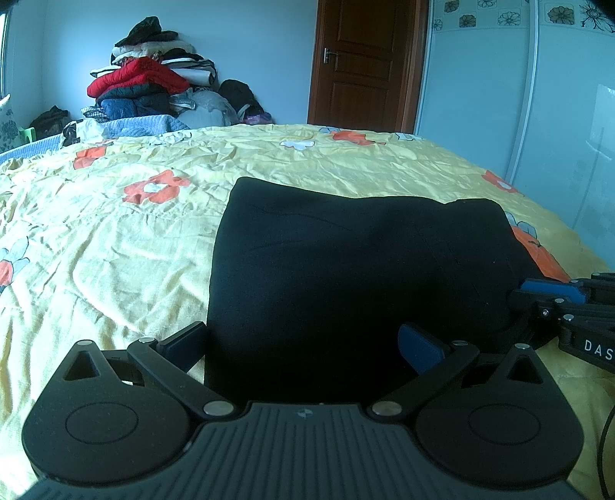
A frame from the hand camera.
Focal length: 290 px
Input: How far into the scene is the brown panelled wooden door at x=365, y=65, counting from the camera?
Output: 208.7 centimetres.
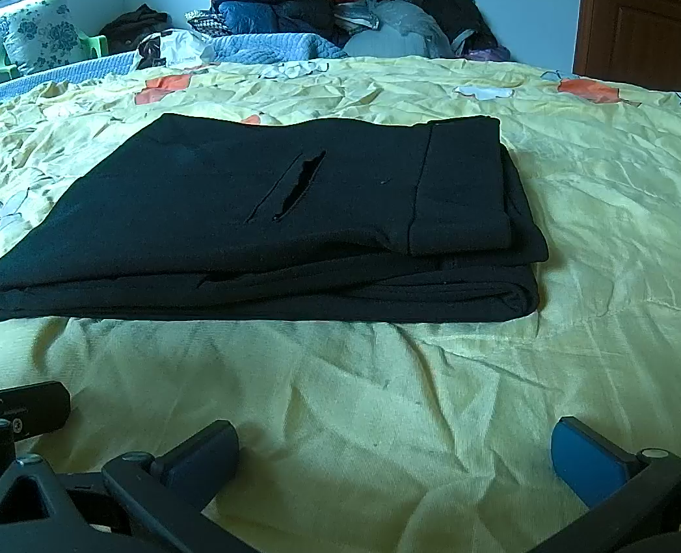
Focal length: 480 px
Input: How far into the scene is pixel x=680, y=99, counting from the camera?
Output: 51.9 centimetres.
